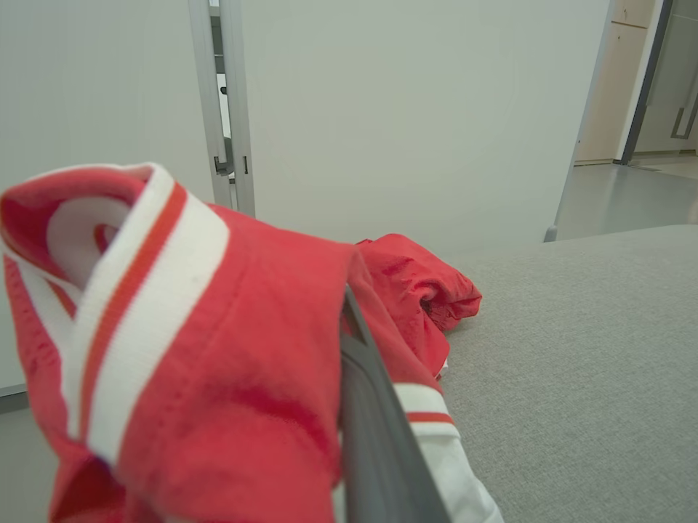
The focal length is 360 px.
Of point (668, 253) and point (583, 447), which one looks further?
point (668, 253)

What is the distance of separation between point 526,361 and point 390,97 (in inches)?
24.25

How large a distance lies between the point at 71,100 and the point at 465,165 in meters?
0.851

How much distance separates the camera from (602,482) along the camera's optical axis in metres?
0.253

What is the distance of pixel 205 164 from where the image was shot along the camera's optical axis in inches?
26.14

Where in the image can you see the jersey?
(211, 362)

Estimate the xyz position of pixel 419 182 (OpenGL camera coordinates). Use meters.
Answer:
(0.171, 0.192, -0.891)

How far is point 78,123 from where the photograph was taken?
0.547 m

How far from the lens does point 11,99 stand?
49.4 cm

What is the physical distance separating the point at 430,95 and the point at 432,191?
22.4cm

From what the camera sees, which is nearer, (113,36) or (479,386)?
(479,386)

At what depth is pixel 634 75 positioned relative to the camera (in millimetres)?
3180

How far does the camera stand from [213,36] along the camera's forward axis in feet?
1.963

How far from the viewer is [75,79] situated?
52.4 cm

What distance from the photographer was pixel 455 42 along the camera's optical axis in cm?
78.7

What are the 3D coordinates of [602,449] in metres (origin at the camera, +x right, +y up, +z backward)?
(0.188, -0.140, -0.276)

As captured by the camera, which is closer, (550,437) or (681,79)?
(550,437)

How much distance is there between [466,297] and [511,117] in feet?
2.441
